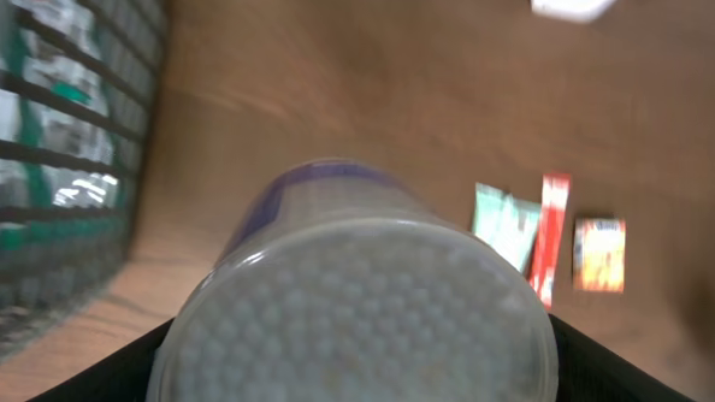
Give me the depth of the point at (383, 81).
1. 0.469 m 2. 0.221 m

1

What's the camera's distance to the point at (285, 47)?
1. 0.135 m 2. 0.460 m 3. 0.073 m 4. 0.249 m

2

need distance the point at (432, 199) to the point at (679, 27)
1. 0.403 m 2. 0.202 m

1

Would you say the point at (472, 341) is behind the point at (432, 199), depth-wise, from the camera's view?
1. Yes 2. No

2

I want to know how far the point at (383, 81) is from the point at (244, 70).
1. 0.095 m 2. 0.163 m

2

